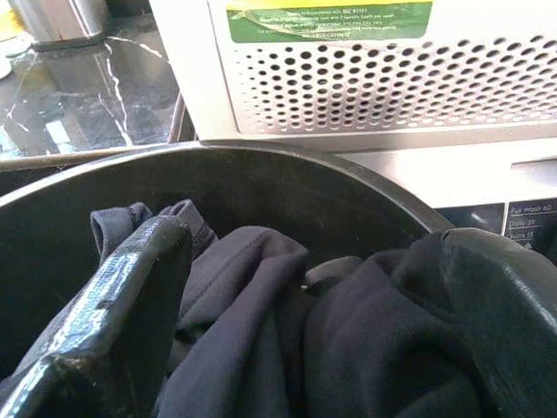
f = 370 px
Input: How far away from the viewer does the spot at pixel [223, 218] sit in inches?
Output: Estimated at 9.6 inches.
Input: How far away from the viewer does the spot at pixel [547, 206] sit in inches?
Output: Estimated at 10.4 inches.
Input: How far away from the viewer does the spot at pixel [475, 80] sit in inches?
Output: Estimated at 7.3 inches.
Input: How far away from the viewer does the spot at pixel [194, 324] sit in inches?
Output: Estimated at 6.0 inches.
Input: How far away from the viewer does the spot at pixel [125, 169] sit in inches?
Output: Estimated at 8.6 inches.
Input: How far away from the viewer does the spot at pixel [498, 208] sit in inches?
Output: Estimated at 10.6 inches.
Input: please estimate depth for the spot at pixel [464, 283]
Report lengths in inches.
Output: Depth: 3.5 inches.
